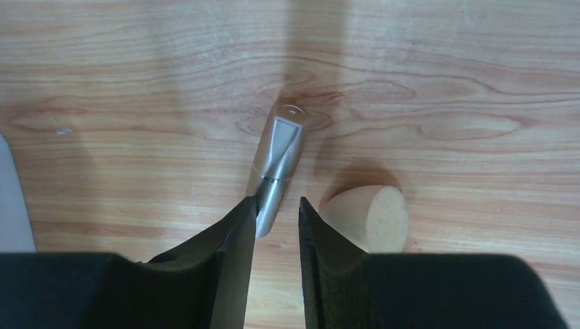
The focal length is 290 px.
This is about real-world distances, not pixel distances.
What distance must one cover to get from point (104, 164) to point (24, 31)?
0.074 meters

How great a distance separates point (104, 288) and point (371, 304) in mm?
29

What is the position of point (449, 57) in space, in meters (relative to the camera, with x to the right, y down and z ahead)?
(0.065, -0.042, 0.116)

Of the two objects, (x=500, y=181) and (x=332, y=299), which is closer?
(x=332, y=299)

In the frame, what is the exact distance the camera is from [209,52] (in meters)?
0.125

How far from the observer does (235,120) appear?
5.69 inches

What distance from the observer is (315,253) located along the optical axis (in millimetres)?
76

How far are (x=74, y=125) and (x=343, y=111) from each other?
0.464 ft

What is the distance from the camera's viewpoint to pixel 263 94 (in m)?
0.134

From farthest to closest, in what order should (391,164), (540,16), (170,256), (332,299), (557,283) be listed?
(557,283) → (391,164) → (540,16) → (170,256) → (332,299)

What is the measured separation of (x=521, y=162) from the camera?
0.470 feet

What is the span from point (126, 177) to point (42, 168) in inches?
2.14

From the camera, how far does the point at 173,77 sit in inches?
5.25

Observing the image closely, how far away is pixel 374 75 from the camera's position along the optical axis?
124 mm

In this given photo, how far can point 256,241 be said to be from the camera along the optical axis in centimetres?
20.5

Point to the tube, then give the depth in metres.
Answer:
(279, 154), 0.123 metres

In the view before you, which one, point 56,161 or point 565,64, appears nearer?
point 565,64

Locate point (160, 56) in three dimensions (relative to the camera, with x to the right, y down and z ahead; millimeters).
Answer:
(-55, -46, 128)
